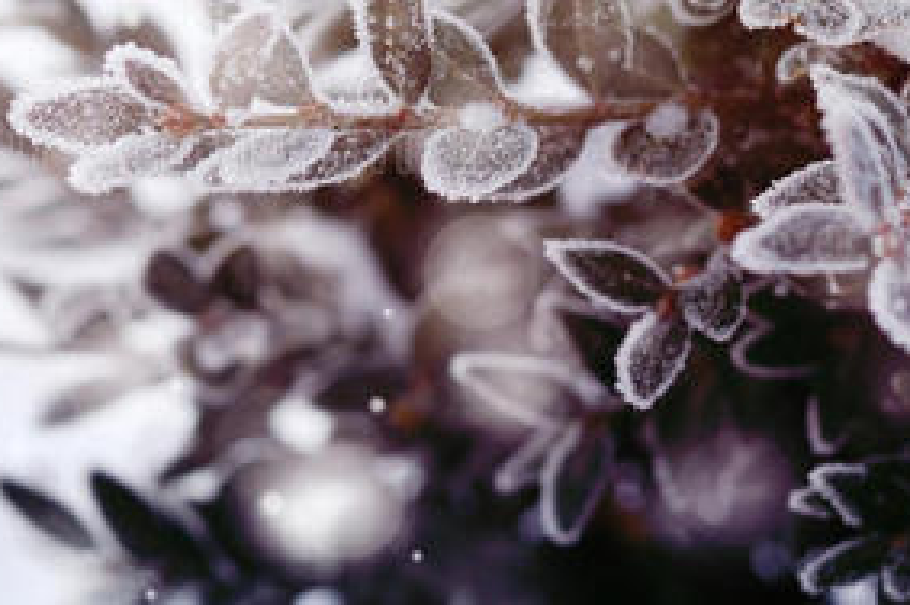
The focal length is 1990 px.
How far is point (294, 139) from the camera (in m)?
0.187
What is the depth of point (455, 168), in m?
0.188
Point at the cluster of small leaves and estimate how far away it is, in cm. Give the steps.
Pixel: (397, 94)
Edges: (11, 120), (699, 94)
Apparent size = √((699 - 11)² + (120 - 94)²) = 688 px
Physical size ≈ 6.5 cm
Depth = focal length × physical size / apparent size = 1990 × 6.5 / 688 = 18.8 cm
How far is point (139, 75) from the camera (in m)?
0.186
